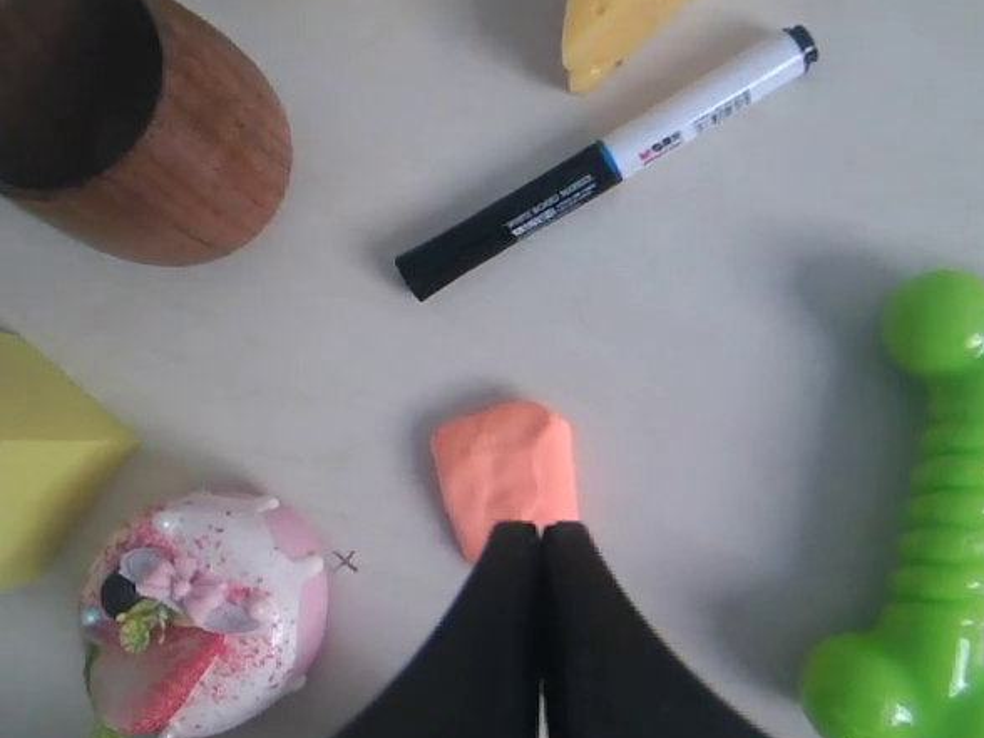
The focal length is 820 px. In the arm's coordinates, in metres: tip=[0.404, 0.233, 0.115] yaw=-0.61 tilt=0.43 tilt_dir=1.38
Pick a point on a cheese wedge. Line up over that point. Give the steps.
Cheese wedge: pixel (611, 19)
Where the gripper would land: (611, 477)
Offset right in the image: about -0.001 m
Offset up in the image: about 0.138 m
Image right, in the arm's axes = (cos(yaw), sin(yaw)) = (cos(-0.61), sin(-0.61)) = (0.820, -0.573)
Image up, in the arm's axes = (-sin(yaw), cos(yaw)) = (0.573, 0.820)
Move = offset right * image right + offset up * image up = -0.001 * (0.820, -0.573) + 0.138 * (0.573, 0.820) = (0.078, 0.114) m
Target = tip + move = (0.404, 0.233) + (0.078, 0.114) = (0.482, 0.347) m
Distance to move = sqrt(0.078^2 + 0.114^2) = 0.138 m
Lined up before the move (within 0.02 m)? 0.138 >= 0.02, so no
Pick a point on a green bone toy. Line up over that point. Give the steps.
Green bone toy: pixel (906, 683)
Where the gripper would land: (611, 477)
Offset right in the image: about 0.078 m
Offset up in the image: about -0.047 m
Image right, in the arm's axes = (cos(yaw), sin(yaw)) = (cos(-0.61), sin(-0.61)) = (0.820, -0.573)
Image up, in the arm's axes = (-sin(yaw), cos(yaw)) = (0.573, 0.820)
Move = offset right * image right + offset up * image up = 0.078 * (0.820, -0.573) + (-0.047) * (0.573, 0.820) = (0.037, -0.083) m
Target = tip + move = (0.404, 0.233) + (0.037, -0.083) = (0.441, 0.150) m
Distance to move = sqrt(0.037^2 + (-0.083)^2) = 0.091 m
Lined up before the move (within 0.02 m)? 0.091 >= 0.02, so no
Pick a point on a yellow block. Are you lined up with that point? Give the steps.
Yellow block: pixel (64, 445)
Where the gripper would land: (611, 477)
Offset right in the image: about -0.161 m
Offset up in the image: about 0.008 m
Image right, in the arm's axes = (cos(yaw), sin(yaw)) = (cos(-0.61), sin(-0.61)) = (0.820, -0.573)
Image up, in the arm's axes = (-sin(yaw), cos(yaw)) = (0.573, 0.820)
Move = offset right * image right + offset up * image up = -0.161 * (0.820, -0.573) + 0.008 * (0.573, 0.820) = (-0.127, 0.099) m
Target = tip + move = (0.404, 0.233) + (-0.127, 0.099) = (0.277, 0.332) m
Distance to move = sqrt((-0.127)^2 + 0.099^2) = 0.161 m
Lined up (within 0.02 m)? 0.161 >= 0.02, so no
